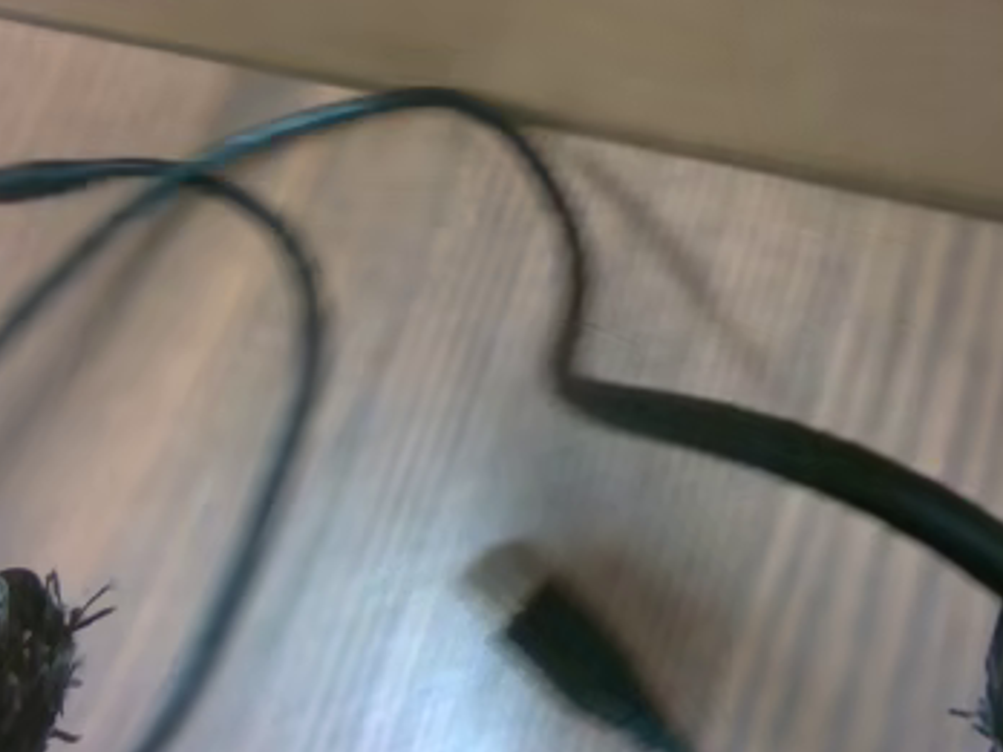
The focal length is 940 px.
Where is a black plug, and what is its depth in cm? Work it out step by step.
Location: (551, 629)
Edge pixels: (577, 708), (627, 657)
Span in pixels = √((627 − 577)² + (708 − 657)²) = 71 px
Actual span ≈ 1.4 cm
Depth = focal length × actual span / span in pixels = 940 × 1.4 / 71 = 18.5 cm
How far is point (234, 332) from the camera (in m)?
0.227
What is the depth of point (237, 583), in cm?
20.9
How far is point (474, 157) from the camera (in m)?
0.225
